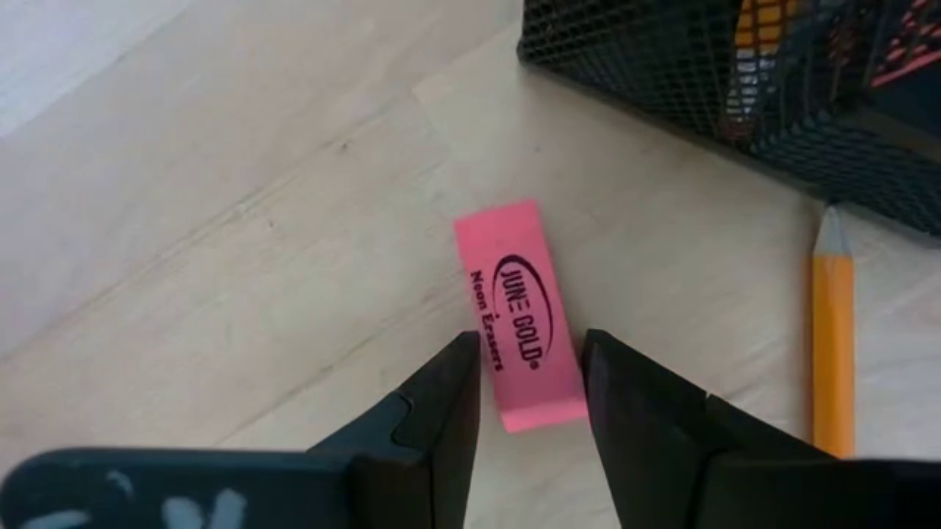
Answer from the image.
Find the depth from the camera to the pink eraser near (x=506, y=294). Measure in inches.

4.2

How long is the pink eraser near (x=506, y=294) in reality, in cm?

5.0

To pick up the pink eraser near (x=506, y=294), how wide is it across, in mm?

18

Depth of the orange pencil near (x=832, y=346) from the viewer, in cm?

10.5

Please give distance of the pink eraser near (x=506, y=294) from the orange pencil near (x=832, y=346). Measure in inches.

2.9

